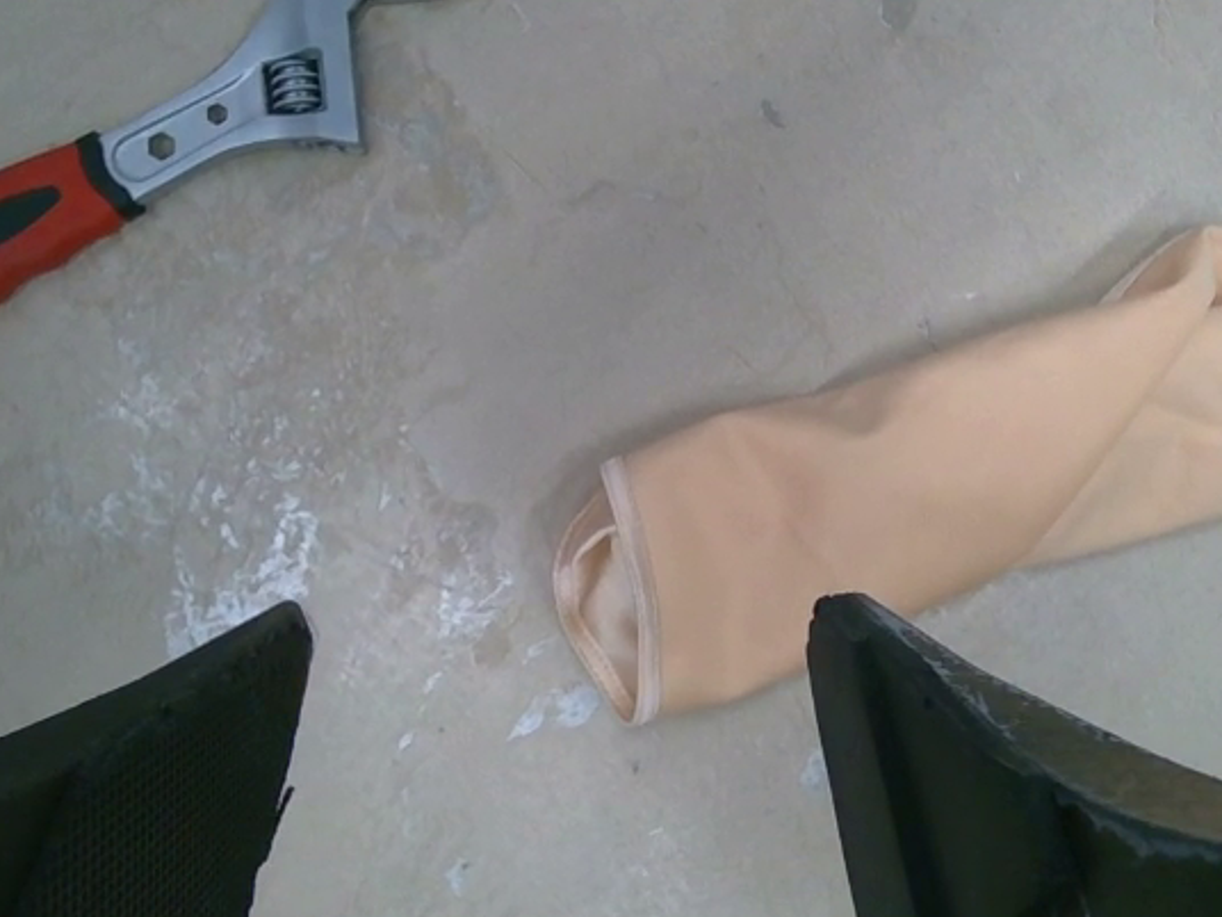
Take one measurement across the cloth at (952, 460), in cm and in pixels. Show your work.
Real span ~ 7.5 cm
Endpoints: (916, 361), (994, 575)
Apparent span = sqrt((994 - 916)**2 + (575 - 361)**2) = 228 px
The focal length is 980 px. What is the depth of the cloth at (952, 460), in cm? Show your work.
Depth = focal length * real span / apparent span = 980 * 7.5 / 228 = 32.2 cm
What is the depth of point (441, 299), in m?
0.33
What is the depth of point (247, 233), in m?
0.33
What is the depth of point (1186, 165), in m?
0.35
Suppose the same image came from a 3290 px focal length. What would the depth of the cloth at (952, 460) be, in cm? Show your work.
Depth = focal length * real span / apparent span = 3290 * 7.5 / 228 = 108.2 cm
